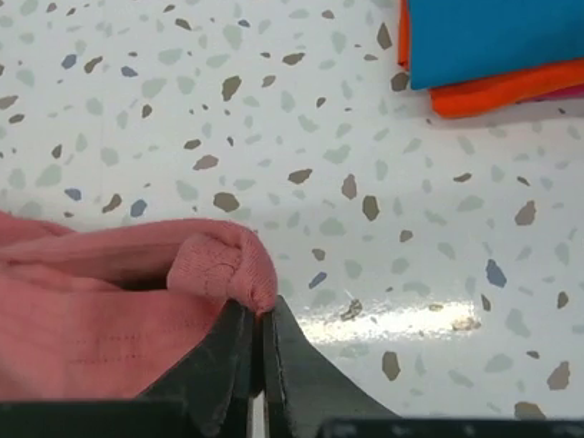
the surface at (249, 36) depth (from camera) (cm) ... 49.1
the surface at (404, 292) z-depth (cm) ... 41.7
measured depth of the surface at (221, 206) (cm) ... 44.2
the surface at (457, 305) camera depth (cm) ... 41.2
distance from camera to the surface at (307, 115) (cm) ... 46.5
